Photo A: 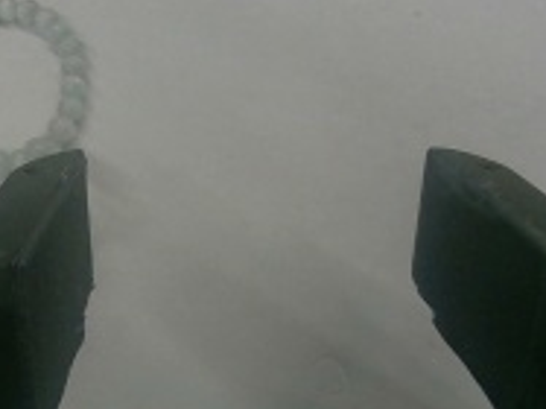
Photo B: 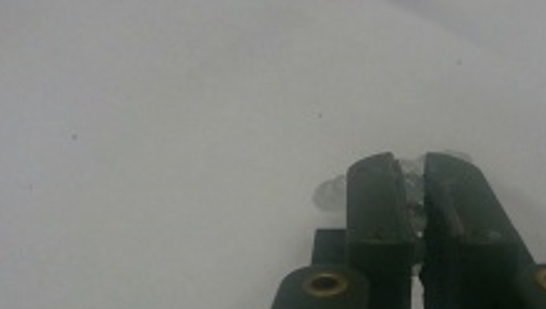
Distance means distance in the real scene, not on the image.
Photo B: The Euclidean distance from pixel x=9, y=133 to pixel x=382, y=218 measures 17.4 centimeters.
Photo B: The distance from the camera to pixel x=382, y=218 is 8.5 centimeters.
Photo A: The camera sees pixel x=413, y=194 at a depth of 13.6 centimeters.
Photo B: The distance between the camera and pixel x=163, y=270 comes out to 16.6 centimeters.
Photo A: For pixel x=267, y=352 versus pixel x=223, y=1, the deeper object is pixel x=223, y=1.
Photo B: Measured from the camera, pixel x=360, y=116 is 18.3 centimeters away.
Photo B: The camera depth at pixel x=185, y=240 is 17.0 centimeters.
